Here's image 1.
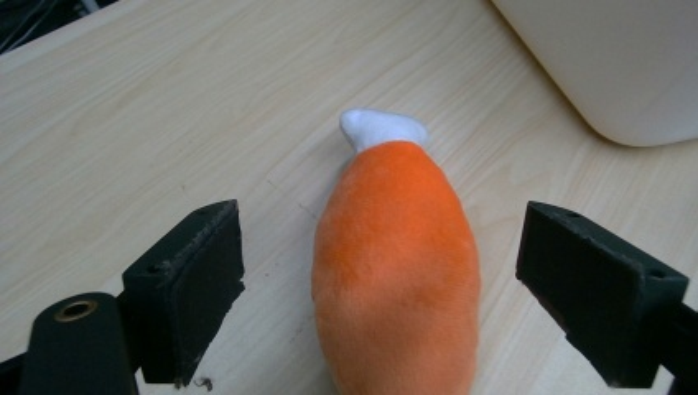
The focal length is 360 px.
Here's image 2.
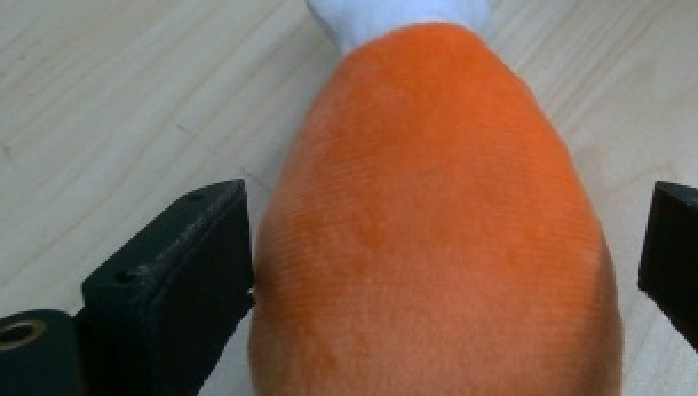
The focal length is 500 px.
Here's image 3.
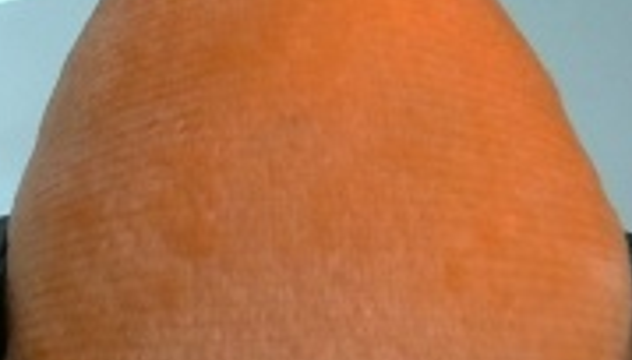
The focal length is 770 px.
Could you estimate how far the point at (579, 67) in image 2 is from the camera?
Roughly 5.9 inches
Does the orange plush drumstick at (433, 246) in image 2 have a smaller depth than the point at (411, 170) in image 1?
Yes
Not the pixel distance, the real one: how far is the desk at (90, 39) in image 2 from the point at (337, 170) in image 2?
Roughly 4.9 inches
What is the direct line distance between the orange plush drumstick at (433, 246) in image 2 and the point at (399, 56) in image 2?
Roughly 1.7 inches
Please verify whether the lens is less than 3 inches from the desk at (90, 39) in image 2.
No
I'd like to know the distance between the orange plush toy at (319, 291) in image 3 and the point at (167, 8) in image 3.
Roughly 1.3 inches
